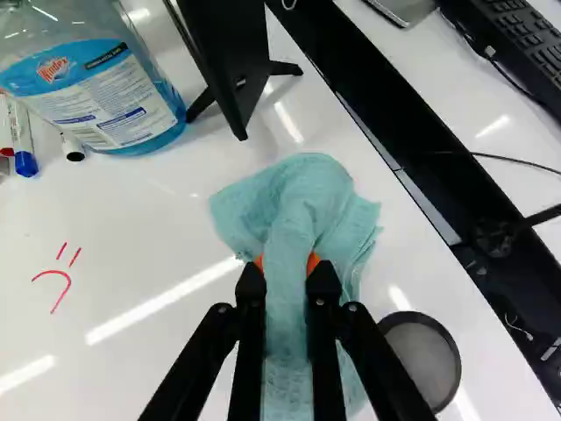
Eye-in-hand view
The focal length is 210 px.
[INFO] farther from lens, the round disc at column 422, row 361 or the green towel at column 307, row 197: the round disc
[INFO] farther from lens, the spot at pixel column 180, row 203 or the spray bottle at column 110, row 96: the spot at pixel column 180, row 203
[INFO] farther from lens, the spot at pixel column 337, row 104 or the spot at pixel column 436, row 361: the spot at pixel column 337, row 104
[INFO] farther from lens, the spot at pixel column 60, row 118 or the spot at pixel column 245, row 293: the spot at pixel column 60, row 118
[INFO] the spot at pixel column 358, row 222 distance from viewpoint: 201 millimetres
